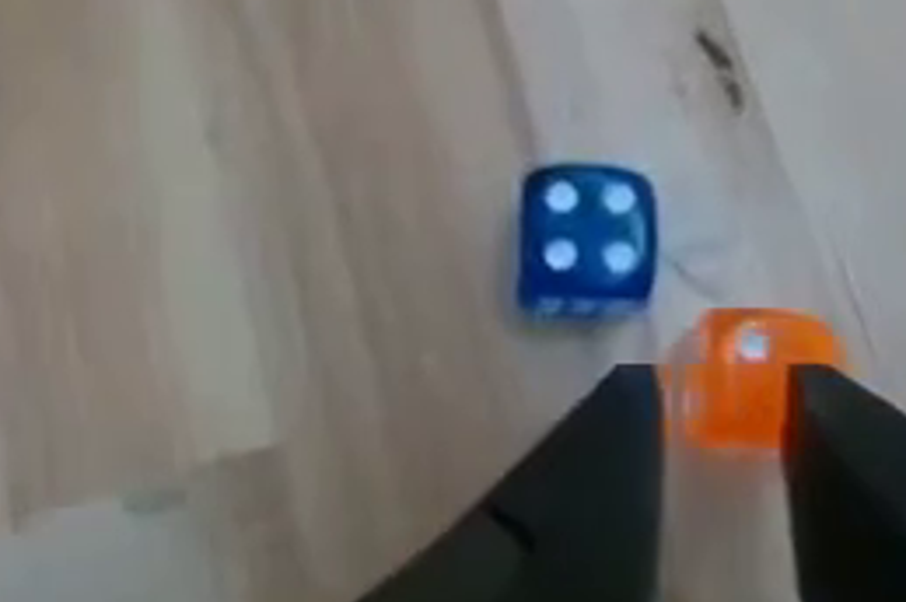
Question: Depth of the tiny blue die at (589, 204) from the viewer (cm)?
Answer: about 11.6 centimetres

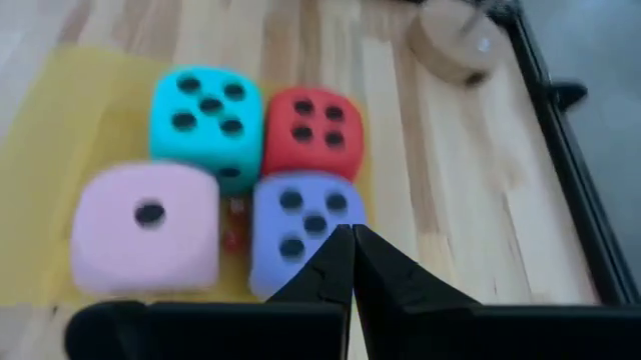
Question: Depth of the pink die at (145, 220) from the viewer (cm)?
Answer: about 19.3 centimetres

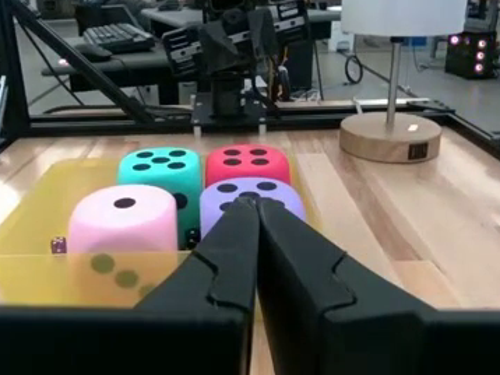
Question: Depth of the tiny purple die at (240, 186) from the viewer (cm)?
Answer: about 37.4 centimetres

